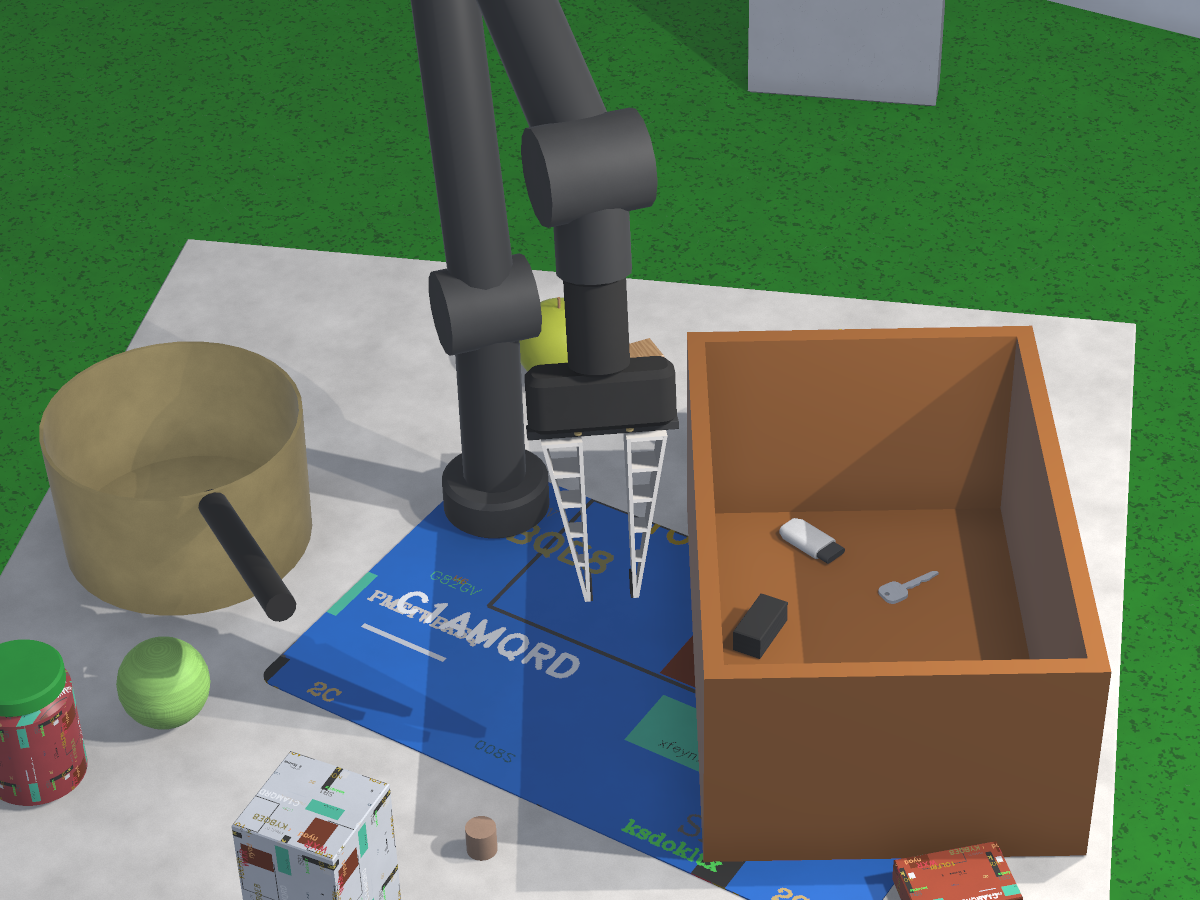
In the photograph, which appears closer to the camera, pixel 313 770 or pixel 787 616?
pixel 313 770

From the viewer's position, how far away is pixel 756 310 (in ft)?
7.49

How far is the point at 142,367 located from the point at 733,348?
0.48 meters

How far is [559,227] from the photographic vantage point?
64.93 inches

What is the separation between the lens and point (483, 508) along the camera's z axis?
2025mm

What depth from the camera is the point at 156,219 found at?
3869mm

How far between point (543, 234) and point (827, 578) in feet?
6.18

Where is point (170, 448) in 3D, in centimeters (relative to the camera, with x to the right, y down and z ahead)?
(-35.0, -0.1, 212.4)

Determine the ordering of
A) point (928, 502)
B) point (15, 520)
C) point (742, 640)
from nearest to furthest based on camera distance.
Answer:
point (742, 640), point (928, 502), point (15, 520)

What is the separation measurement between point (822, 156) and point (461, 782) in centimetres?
227.6

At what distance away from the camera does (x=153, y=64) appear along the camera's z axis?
4.23 meters

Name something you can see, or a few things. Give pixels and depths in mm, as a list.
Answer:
- cylinder (481, 838): 1768 mm
- key (900, 590): 1979 mm

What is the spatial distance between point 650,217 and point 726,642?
1.96 m

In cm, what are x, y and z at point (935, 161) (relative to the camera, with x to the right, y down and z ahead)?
(50.8, -43.7, 394.9)

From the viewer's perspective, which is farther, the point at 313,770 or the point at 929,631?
the point at 929,631

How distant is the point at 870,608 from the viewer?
196.8 cm

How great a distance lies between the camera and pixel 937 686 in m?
1.67

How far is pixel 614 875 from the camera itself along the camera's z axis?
1.77 m
